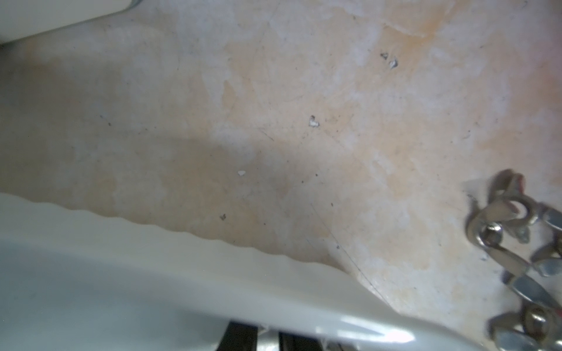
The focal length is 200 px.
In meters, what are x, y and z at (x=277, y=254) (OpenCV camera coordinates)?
(0.001, 0.037, 0.100)

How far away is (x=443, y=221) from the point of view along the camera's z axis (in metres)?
0.105

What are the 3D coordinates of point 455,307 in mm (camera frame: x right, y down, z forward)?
(97, 66, 104)

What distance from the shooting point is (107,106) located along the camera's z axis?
97 mm

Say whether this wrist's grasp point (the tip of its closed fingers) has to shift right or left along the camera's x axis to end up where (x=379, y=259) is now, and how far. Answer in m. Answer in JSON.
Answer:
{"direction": "right", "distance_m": 0.055}

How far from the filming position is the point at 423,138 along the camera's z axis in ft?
0.346

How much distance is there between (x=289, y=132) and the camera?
0.334 feet

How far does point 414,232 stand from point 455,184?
34mm

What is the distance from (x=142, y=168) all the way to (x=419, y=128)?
14.5 cm

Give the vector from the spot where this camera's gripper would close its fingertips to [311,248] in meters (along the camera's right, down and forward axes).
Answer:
(0.019, -0.015, 0.006)

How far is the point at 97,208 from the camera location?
0.096 m

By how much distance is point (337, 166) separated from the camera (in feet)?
0.337

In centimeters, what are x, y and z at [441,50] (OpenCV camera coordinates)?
(9.1, -6.4, 10.7)

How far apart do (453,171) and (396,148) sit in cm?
3.4

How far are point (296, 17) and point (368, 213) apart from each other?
10.4 centimetres

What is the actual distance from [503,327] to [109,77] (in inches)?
9.37

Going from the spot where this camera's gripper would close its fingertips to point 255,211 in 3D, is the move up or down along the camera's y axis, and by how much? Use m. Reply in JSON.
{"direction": "up", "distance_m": 0.033}

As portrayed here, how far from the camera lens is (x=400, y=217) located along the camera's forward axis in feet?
0.341

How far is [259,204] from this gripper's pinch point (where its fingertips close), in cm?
3.8

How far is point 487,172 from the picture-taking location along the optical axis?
107mm

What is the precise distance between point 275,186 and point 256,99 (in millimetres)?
43

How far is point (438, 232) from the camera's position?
10.5cm
